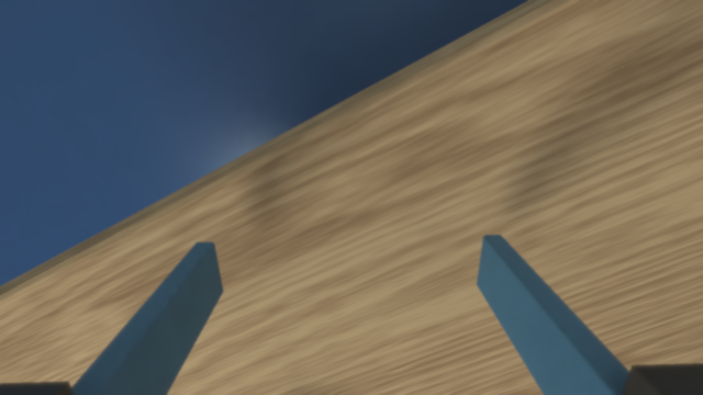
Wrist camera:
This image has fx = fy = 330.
nearer the camera, the point at (304,87) or the point at (515,359) = The point at (515,359).
the point at (432,4) depth estimate = 76 centimetres.
excess range of the point at (24,173) relative to the point at (632,234) = 79 centimetres.
the point at (138,280) camera distance = 13 centimetres.
distance between the point at (515,359) and the point at (632,234) = 7 centimetres.
